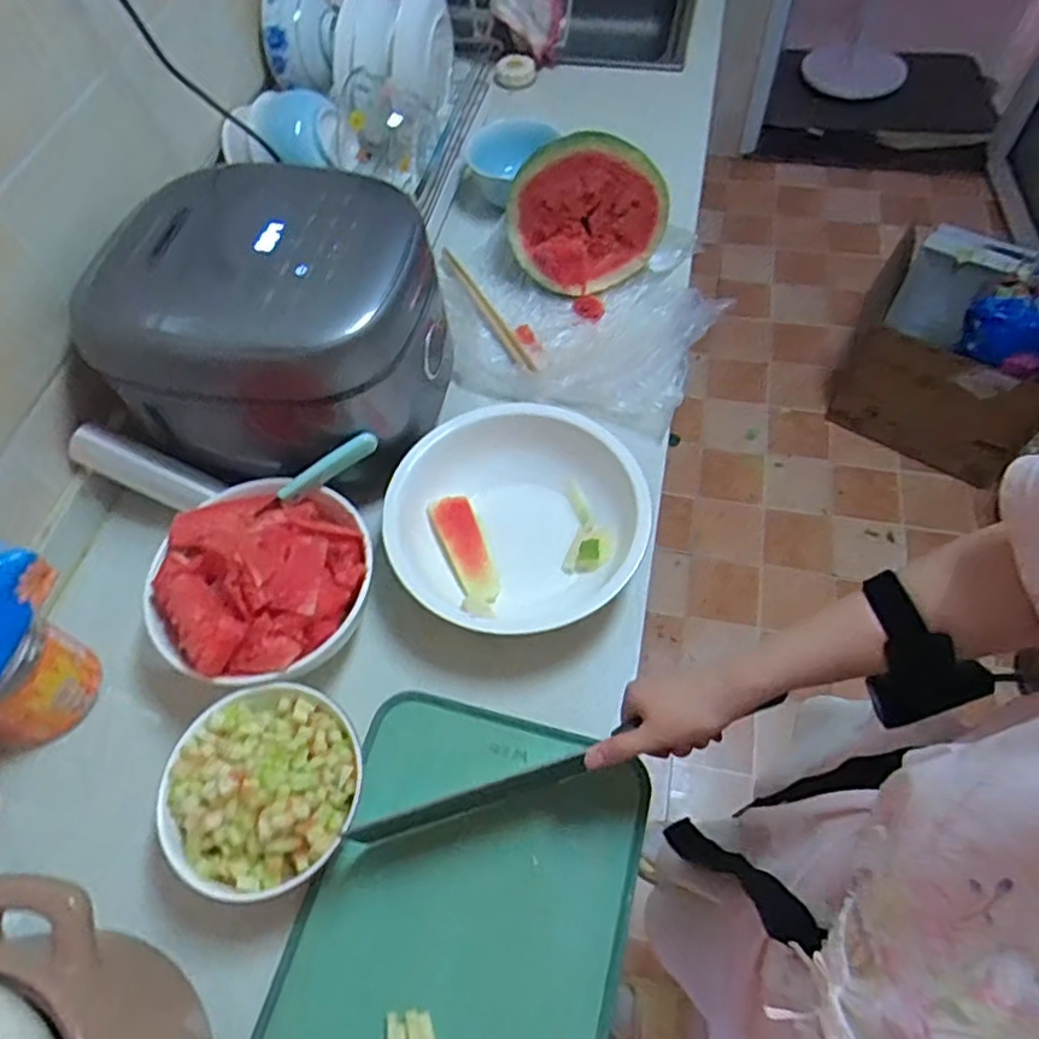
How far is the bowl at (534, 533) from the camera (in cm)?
68.6
